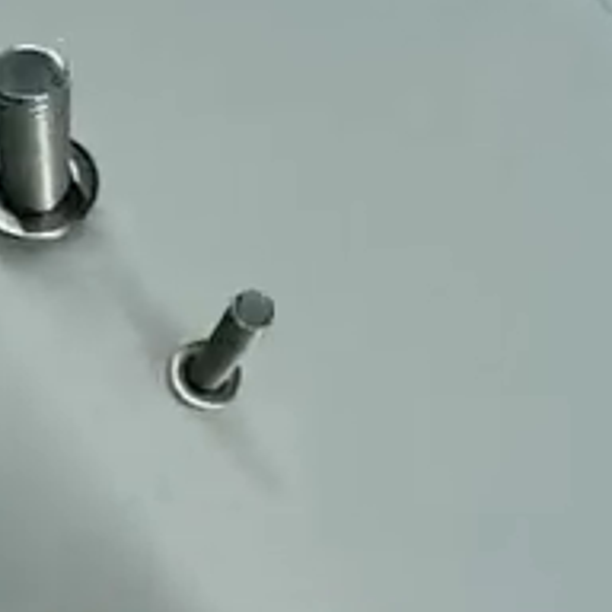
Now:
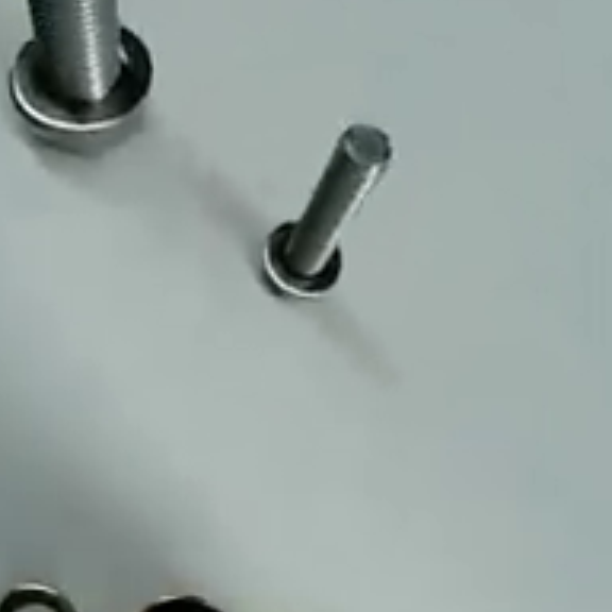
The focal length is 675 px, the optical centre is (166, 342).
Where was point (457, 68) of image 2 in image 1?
[382, 202]
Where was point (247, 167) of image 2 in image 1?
[169, 282]
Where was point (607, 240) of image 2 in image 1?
[498, 373]
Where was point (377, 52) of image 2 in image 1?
[309, 181]
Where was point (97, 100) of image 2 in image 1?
[45, 211]
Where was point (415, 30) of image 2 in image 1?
[349, 161]
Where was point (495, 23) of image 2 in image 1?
[429, 158]
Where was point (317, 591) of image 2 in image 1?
out of view
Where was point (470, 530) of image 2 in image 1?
out of view
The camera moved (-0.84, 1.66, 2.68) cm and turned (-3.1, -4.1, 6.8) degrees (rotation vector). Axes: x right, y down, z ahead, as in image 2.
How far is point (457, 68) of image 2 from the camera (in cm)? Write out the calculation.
Same point in image 1: (382, 202)
Lens distortion: too large to triangulate
Depth by eye ~ 18.7 cm
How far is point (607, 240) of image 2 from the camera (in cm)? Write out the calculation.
Same point in image 1: (498, 373)
Lens distortion: too large to triangulate
Depth by eye ~ 17.4 cm
